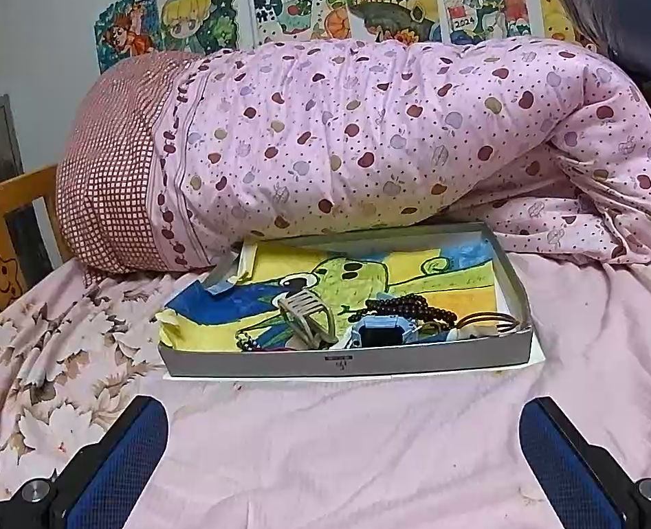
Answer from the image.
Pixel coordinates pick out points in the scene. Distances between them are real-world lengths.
Between the point at 43,4 and the point at 64,380, the distance is 140.9 cm.
Between the point at 71,94 and the point at 470,153, the distance is 132.3 cm.
Between the point at 320,137 and the point at 278,24, the distance is 77.8 cm.
The distance from the camera to the point at 278,24 is 105.2 cm.
